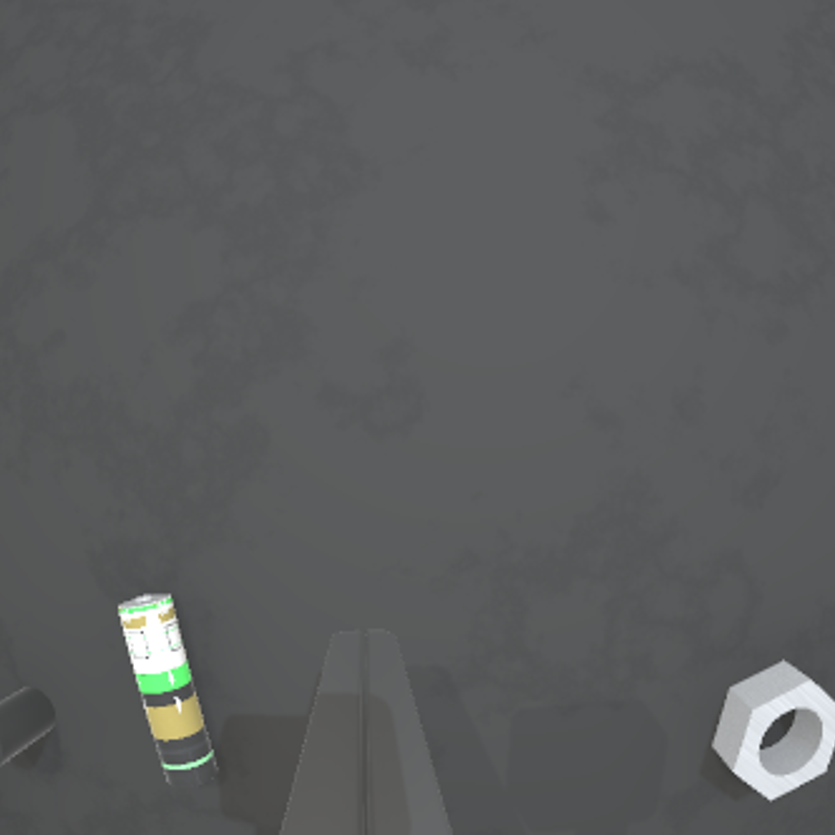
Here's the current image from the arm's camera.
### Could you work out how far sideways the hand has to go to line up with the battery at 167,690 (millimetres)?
64 millimetres to the left to line up with the battery at 167,690.

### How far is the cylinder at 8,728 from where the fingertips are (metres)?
It's 0.146 metres.

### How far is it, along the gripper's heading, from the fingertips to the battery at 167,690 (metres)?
Around 0.026 metres to go.

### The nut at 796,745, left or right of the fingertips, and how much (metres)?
Roughly 0.148 metres to the right for the nut at 796,745.

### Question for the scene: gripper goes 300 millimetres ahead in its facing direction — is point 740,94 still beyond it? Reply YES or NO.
NO

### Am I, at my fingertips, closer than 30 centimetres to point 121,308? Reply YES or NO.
YES

